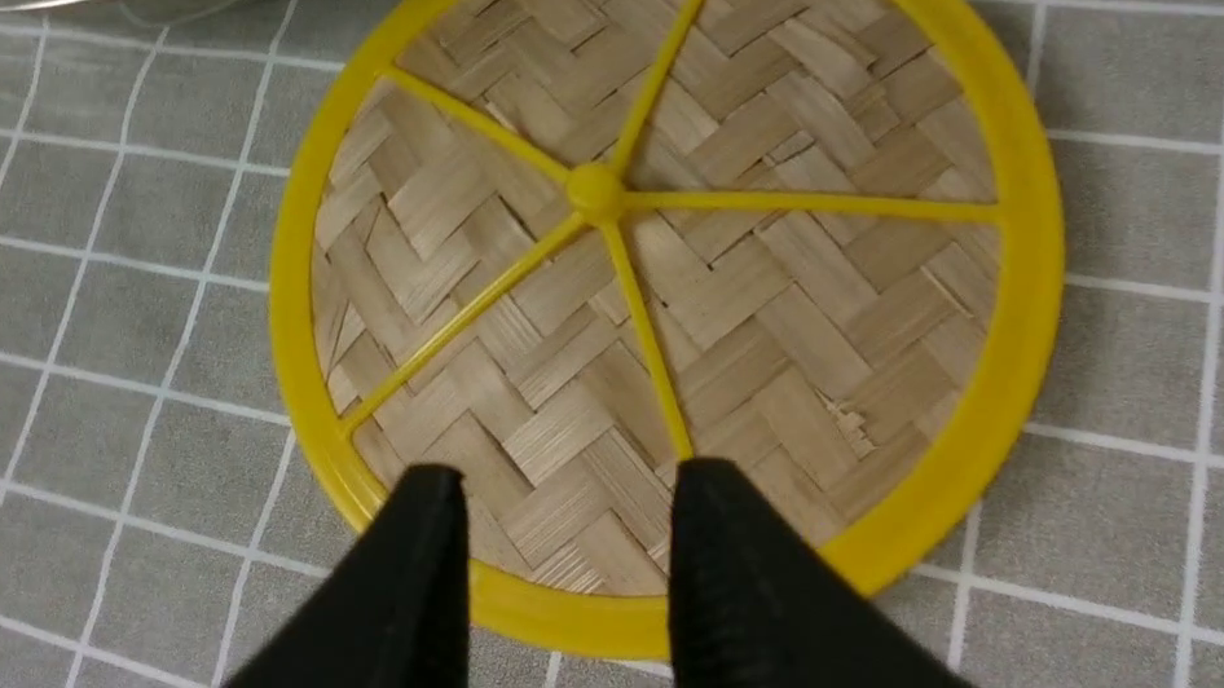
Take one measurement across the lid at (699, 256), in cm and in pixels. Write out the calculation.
Actual size ≈ 22.3 cm
Edge pixels: (281, 386), (1050, 148)
Size in pixels = √((1050 − 281)² + (386 − 148)²) = 805 px
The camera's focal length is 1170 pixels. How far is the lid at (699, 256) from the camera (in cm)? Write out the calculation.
Depth = focal length × actual size ÷ size in pixels = 1170 × 22.3 ÷ 805 = 32.4 cm
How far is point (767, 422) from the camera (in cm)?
29.5
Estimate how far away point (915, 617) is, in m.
0.290
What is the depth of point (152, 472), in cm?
37.3
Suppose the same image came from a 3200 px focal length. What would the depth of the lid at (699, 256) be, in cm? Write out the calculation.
Depth = focal length × actual size ÷ size in pixels = 3200 × 22.3 ÷ 805 = 88.6 cm
